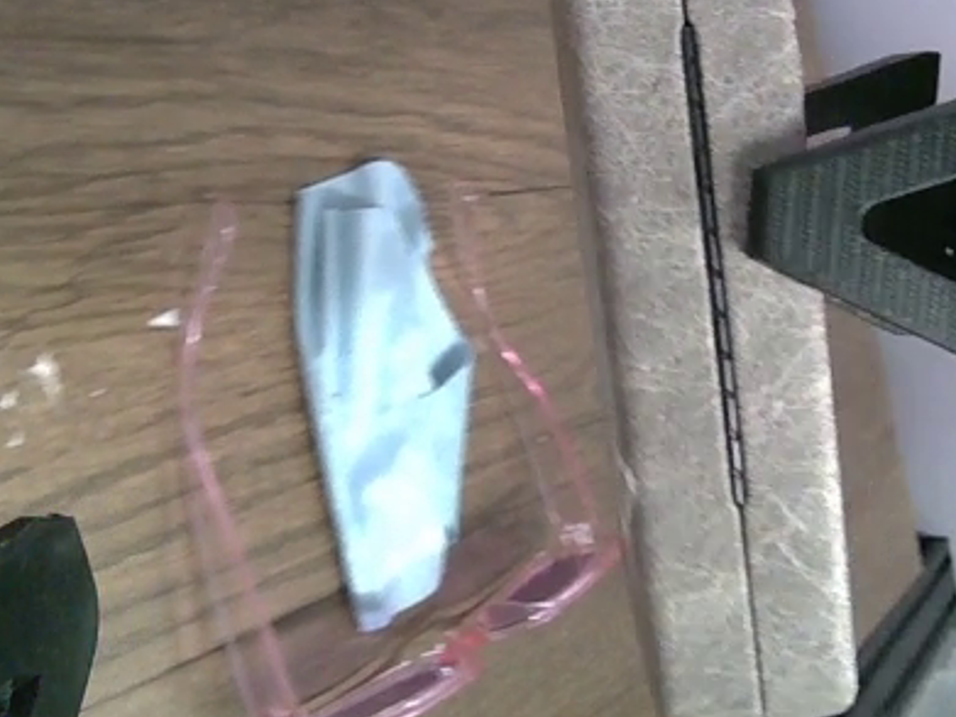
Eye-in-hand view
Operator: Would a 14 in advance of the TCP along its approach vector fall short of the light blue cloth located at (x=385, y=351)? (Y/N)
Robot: N
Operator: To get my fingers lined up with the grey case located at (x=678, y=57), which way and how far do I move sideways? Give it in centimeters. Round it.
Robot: right 2 cm
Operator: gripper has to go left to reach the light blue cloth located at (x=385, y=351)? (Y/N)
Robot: Y
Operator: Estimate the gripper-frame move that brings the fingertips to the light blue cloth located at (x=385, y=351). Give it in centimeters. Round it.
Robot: left 5 cm, down 11 cm and forward 20 cm
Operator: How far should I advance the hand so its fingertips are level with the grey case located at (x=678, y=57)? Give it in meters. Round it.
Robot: 0.07 m
